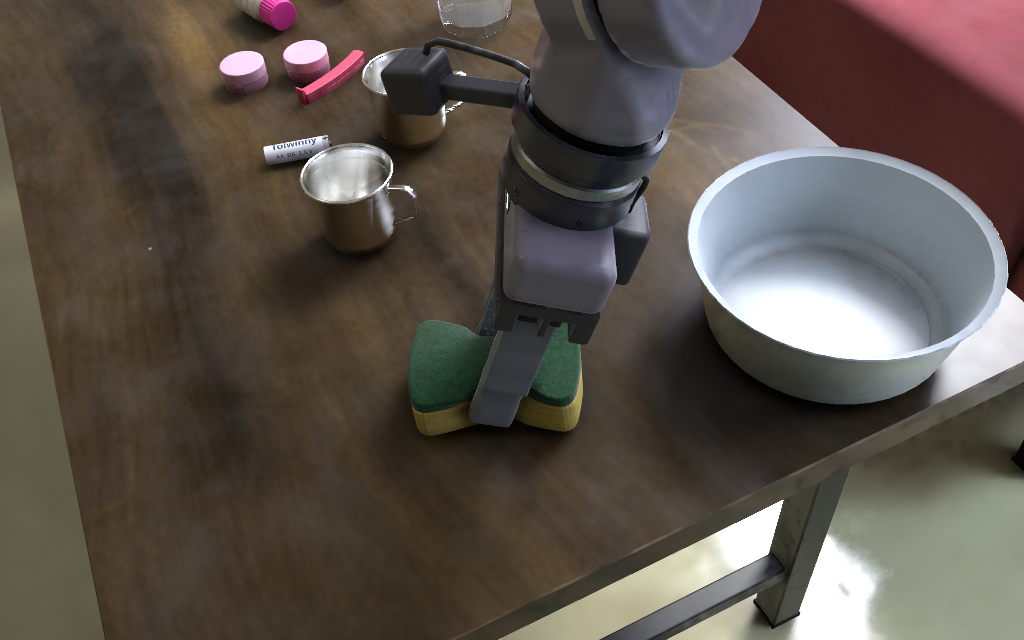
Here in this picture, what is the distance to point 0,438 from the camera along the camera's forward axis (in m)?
1.12

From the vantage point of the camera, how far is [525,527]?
0.51 meters

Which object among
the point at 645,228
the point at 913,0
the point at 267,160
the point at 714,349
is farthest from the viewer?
the point at 913,0

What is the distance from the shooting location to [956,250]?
0.57 m

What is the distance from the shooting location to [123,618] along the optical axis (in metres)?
0.49

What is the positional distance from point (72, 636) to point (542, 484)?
659mm

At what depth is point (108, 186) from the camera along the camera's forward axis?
0.72 metres

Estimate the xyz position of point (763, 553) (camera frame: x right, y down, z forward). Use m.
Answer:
(0.252, 0.234, 0.963)

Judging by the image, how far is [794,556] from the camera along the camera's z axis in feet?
2.65

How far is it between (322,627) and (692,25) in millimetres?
333

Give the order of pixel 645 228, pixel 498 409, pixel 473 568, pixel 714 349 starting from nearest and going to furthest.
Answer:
pixel 645 228 → pixel 473 568 → pixel 498 409 → pixel 714 349

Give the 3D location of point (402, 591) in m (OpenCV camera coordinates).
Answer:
(-0.056, 0.138, 0.490)

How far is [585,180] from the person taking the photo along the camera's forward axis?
410 mm

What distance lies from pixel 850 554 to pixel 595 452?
0.53 meters

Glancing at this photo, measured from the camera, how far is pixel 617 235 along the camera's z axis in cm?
45.6

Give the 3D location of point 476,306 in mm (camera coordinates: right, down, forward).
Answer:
(-23, -9, 619)

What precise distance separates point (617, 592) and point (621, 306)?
435 mm

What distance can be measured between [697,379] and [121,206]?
438 mm

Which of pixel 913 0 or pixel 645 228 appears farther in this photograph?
pixel 913 0

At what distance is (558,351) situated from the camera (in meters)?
0.55

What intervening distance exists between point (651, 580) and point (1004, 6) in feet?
2.09

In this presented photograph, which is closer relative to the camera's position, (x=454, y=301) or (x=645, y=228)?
(x=645, y=228)

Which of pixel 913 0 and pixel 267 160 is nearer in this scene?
pixel 267 160
